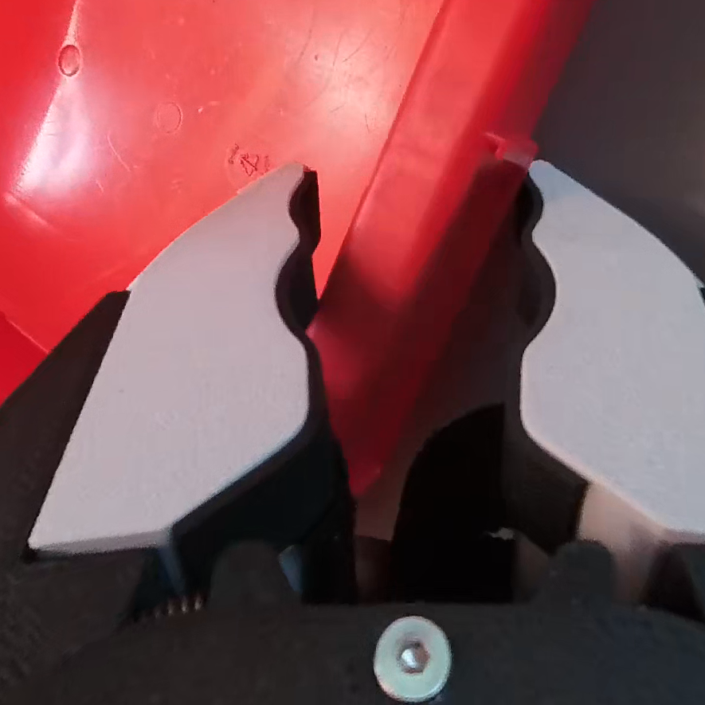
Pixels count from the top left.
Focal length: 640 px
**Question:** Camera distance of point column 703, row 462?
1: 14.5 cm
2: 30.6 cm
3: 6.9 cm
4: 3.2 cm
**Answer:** 3: 6.9 cm

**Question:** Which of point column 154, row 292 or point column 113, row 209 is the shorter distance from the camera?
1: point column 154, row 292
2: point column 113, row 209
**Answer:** 1: point column 154, row 292

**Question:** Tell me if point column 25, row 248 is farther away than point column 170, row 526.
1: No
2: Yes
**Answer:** 2: Yes

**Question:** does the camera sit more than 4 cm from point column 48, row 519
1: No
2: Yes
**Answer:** 2: Yes

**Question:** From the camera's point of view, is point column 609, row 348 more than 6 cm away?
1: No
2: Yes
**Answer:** 2: Yes

